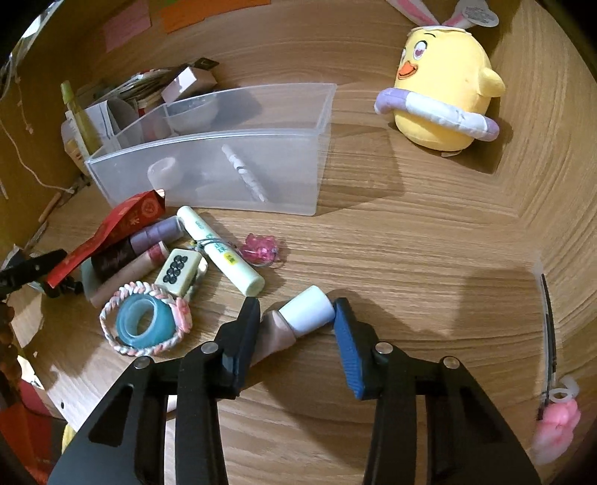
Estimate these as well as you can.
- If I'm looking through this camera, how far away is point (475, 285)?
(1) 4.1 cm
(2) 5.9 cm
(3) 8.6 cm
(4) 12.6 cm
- 4
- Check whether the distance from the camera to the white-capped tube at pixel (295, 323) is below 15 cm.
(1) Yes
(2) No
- 1
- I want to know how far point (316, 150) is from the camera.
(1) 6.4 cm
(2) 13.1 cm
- 2
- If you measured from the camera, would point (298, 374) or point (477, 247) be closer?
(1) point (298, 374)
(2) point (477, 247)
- 1
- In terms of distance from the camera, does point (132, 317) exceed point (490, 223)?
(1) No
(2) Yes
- 1
